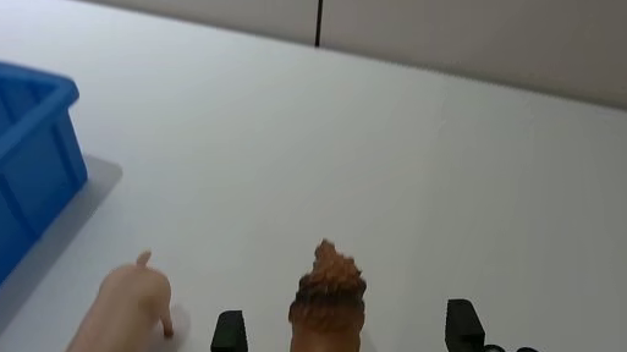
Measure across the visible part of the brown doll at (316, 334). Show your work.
Actual size ~ 2.9 cm
Edges: (292, 333), (359, 337)
Size in pixels = sqrt((359 - 292)**2 + (337 - 333)**2) = 67 px
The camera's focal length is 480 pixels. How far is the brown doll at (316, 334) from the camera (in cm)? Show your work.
Depth = focal length * actual size / size in pixels = 480 * 2.9 / 67 = 20.8 cm
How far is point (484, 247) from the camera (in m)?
0.312
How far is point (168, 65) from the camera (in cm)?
43.9
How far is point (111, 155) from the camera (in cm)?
34.5
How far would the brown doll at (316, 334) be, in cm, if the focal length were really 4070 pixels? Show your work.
Depth = focal length * actual size / size in pixels = 4070 * 2.9 / 67 = 176.2 cm
